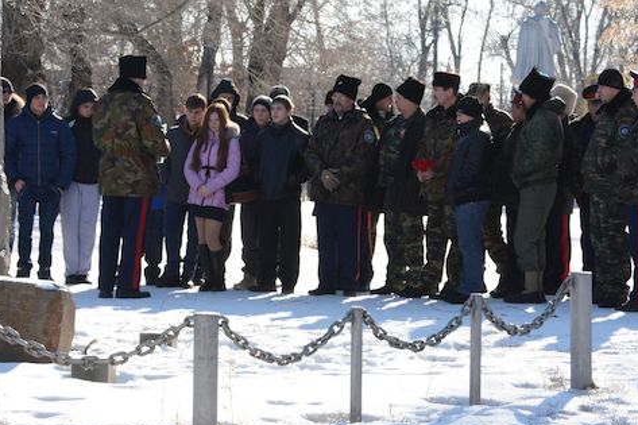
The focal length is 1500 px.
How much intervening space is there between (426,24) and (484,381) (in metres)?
55.5

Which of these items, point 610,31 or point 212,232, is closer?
point 212,232

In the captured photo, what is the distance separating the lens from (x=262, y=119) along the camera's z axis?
15387mm

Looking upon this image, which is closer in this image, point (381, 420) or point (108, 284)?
point (381, 420)

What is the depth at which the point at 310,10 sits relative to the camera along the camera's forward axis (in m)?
31.6

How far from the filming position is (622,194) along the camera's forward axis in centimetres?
1333

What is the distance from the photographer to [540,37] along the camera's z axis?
29016 millimetres

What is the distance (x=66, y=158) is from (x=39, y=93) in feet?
2.34

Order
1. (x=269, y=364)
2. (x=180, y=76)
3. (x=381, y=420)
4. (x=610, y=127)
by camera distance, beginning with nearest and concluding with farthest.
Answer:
(x=381, y=420), (x=269, y=364), (x=610, y=127), (x=180, y=76)

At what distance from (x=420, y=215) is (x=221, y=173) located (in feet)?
6.51

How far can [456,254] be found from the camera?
14.4 m

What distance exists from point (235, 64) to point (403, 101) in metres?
17.1

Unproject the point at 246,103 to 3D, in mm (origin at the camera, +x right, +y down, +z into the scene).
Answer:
(-1599, -2399, 33160)

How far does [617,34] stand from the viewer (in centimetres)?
3160

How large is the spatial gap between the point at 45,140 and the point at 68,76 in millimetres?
12427

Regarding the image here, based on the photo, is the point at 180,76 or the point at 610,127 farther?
the point at 180,76

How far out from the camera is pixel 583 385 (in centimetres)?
957

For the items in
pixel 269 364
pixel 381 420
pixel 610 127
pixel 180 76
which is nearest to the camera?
pixel 381 420

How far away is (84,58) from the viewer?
24342 millimetres

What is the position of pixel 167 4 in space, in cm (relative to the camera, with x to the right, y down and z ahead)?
(-265, -365, 2661)

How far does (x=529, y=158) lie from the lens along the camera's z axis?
13632mm

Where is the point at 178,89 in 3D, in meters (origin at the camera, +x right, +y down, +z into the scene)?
(-2.88, -2.52, 31.10)

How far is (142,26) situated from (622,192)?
1442 cm
